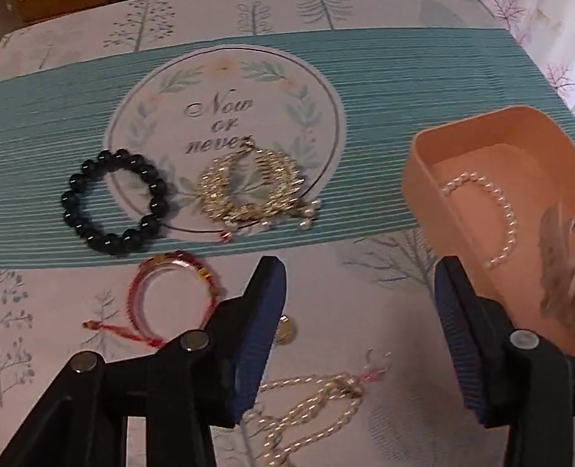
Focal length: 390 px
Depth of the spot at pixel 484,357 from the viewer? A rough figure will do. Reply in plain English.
The spot at pixel 484,357 sits about 7 centimeters away.

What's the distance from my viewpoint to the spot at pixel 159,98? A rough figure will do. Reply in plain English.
Approximately 33 centimeters.

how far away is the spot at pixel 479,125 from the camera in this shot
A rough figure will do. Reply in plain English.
Approximately 26 centimeters.

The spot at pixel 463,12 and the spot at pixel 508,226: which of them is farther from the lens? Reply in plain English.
I think the spot at pixel 463,12.

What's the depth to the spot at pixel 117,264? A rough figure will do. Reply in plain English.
That's 26 centimeters.

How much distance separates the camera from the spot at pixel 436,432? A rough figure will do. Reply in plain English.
20 centimeters, roughly.

